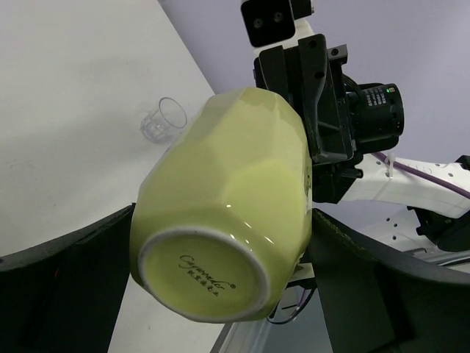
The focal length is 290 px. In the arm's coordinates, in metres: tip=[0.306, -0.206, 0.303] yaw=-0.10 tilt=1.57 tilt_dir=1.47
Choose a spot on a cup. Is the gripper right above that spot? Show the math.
Cup: at (228, 205)
Spot straight below the gripper: (26, 310)
Gap right in the image ≈ -0.036 m (measured in the arm's xy plane; from this camera angle, the point appears right of the landing spot)
Gap up in the image ≈ -0.031 m (measured in the arm's xy plane; from this camera angle, the point appears above the landing spot)
Image right, in the arm's axes = (cos(yaw), sin(yaw)) = (cos(-0.10), sin(-0.10)) = (0.995, -0.100)
Image up, in the arm's axes = (-sin(yaw), cos(yaw)) = (0.100, 0.995)
Move = gap right × image right + gap up × image up = -0.036 × (0.995, -0.100) + (-0.031) × (0.100, 0.995) = (-0.039, -0.027) m
Goal = tip + move = (0.306, -0.206) + (-0.039, -0.027) = (0.267, -0.233) m
Distance to move = √((-0.039)² + (-0.027)²) = 0.047 m
Lined up (within 0.02 m)? 0.047 ≥ 0.02, so no
